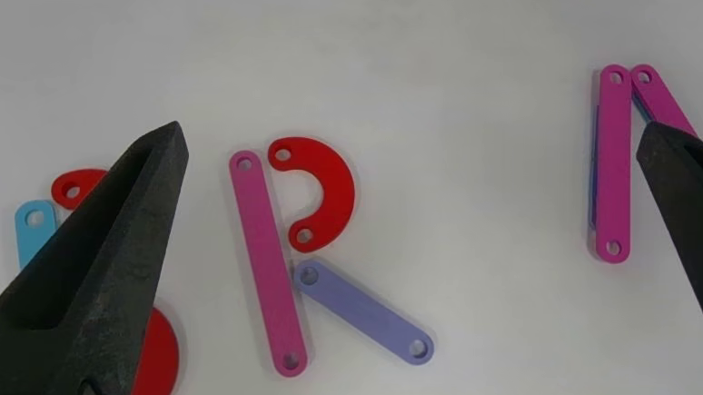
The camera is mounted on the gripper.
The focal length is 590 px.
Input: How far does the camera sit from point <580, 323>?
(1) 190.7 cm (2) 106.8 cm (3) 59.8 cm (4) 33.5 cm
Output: (4) 33.5 cm
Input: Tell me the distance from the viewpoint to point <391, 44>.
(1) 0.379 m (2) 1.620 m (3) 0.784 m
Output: (1) 0.379 m
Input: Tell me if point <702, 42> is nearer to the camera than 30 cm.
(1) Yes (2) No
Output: (2) No
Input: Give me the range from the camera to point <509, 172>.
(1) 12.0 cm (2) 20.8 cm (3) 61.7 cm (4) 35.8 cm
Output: (4) 35.8 cm
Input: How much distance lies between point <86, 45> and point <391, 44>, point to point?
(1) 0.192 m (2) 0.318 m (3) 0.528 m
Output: (1) 0.192 m
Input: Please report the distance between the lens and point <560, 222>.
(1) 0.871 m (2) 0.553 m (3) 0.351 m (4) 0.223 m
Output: (3) 0.351 m
